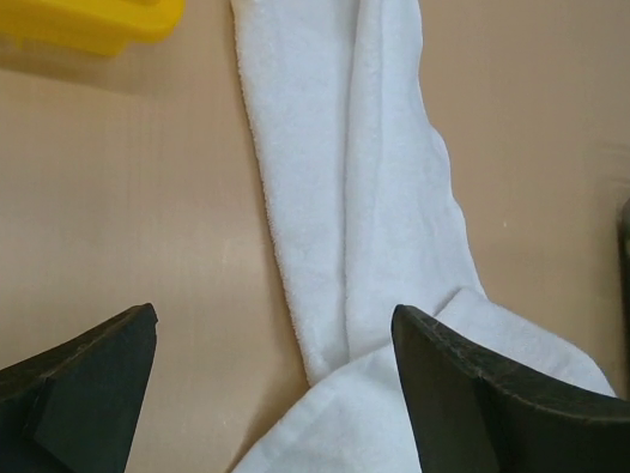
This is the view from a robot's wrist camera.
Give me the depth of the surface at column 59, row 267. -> Around 8.8 in.
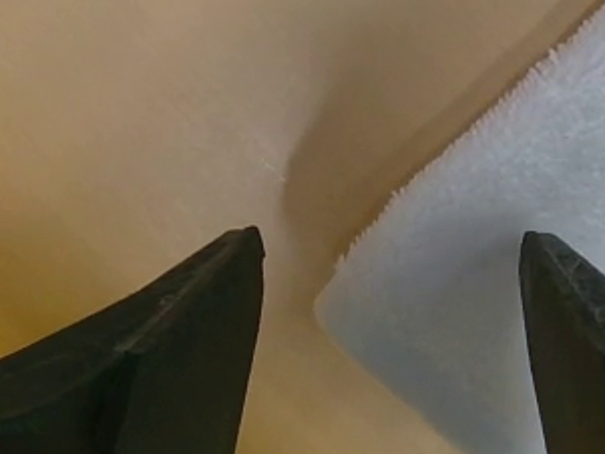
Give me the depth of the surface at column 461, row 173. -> Around 6.1 in.
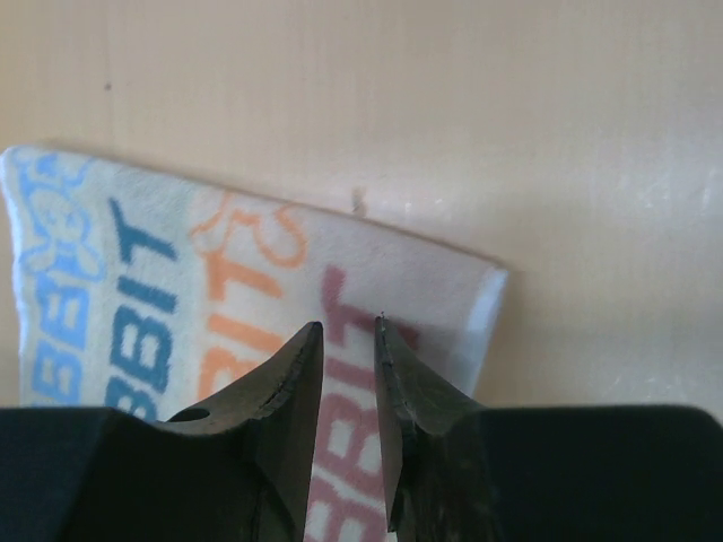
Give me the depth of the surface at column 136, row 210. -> Around 8.2 in.
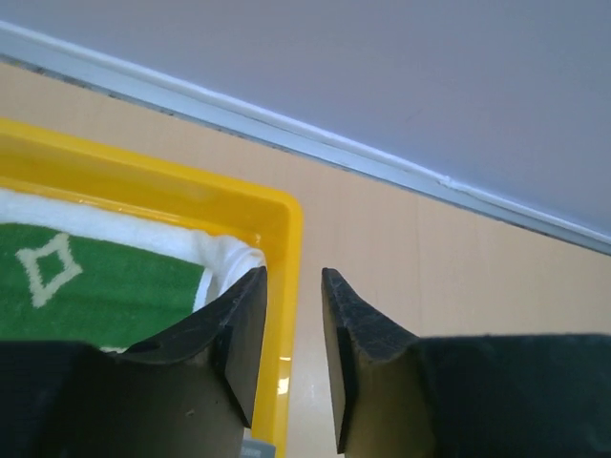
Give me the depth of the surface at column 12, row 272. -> Around 8.7 in.
